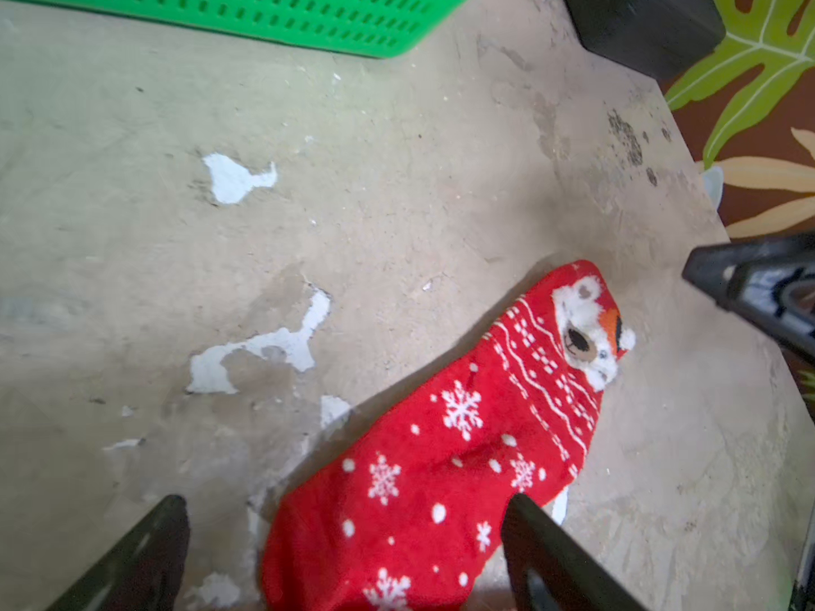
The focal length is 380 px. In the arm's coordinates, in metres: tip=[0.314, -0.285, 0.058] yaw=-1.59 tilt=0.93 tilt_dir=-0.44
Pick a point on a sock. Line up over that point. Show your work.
Sock: at (383, 541)
Spot straight below the gripper: (296, 502)
Gap right in the image ~ 0.033 m
Gap up in the image ~ -0.014 m
Image right, in the arm's axes = (cos(yaw), sin(yaw)) = (cos(-1.59), sin(-1.59)) = (-0.019, -1.000)
Image up, in the arm's axes = (-sin(yaw), cos(yaw)) = (1.000, -0.019)
Move = gap right * image right + gap up * image up = 0.033 * (-0.019, -1.000) + (-0.014) * (1.000, -0.019) = (-0.015, -0.033) m
Target = tip + move = (0.314, -0.285) + (-0.015, -0.033) = (0.299, -0.318) m
Length of the move = sqrt((-0.015)**2 + (-0.033)**2) = 0.036 m
Lined up before the move (within 0.02 m)? 0.036 >= 0.02, so no
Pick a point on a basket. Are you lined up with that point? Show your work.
Basket: at (368, 14)
Spot straight below the gripper: (296, 502)
Gap right in the image ~ 0.013 m
Gap up in the image ~ 0.190 m
Image right, in the arm's axes = (cos(yaw), sin(yaw)) = (cos(-1.59), sin(-1.59)) = (-0.019, -1.000)
Image up, in the arm's axes = (-sin(yaw), cos(yaw)) = (1.000, -0.019)
Move = gap right * image right + gap up * image up = 0.013 * (-0.019, -1.000) + 0.190 * (1.000, -0.019) = (0.190, -0.017) m
Target = tip + move = (0.314, -0.285) + (0.190, -0.017) = (0.504, -0.302) m
Length of the move = sqrt(0.190**2 + (-0.017)**2) = 0.191 m
Lined up (within 0.02 m)? 0.191 >= 0.02, so no
